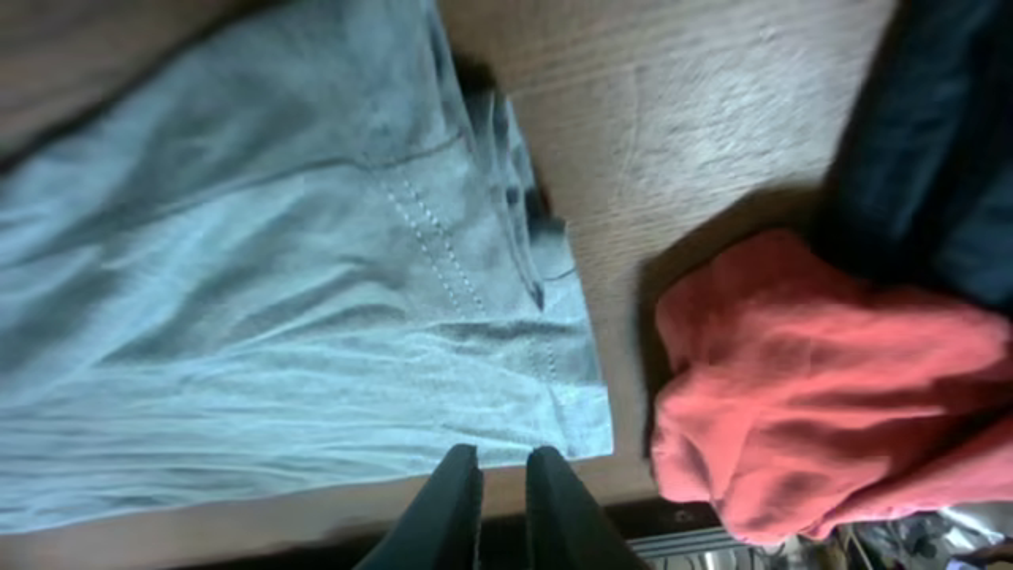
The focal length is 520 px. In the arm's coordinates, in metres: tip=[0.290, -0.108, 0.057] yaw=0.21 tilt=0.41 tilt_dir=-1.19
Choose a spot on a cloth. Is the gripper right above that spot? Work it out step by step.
Cloth: pixel (834, 402)
Where the gripper would land: (487, 269)
Error right in the image ~ 0.103 m
Error up in the image ~ -0.044 m
Image right, in the arm's axes = (cos(yaw), sin(yaw)) = (cos(0.21), sin(0.21)) = (0.978, 0.208)
Image up, in the arm's axes = (-sin(yaw), cos(yaw)) = (-0.208, 0.978)
Move = error right * image right + error up * image up = 0.103 * (0.978, 0.208) + (-0.044) * (-0.208, 0.978) = (0.110, -0.022) m
Goal = tip + move = (0.290, -0.108) + (0.110, -0.022) = (0.400, -0.130) m
Distance to move = sqrt(0.110**2 + (-0.022)**2) = 0.112 m
Lined up (within 0.02 m)? 0.112 >= 0.02, so no
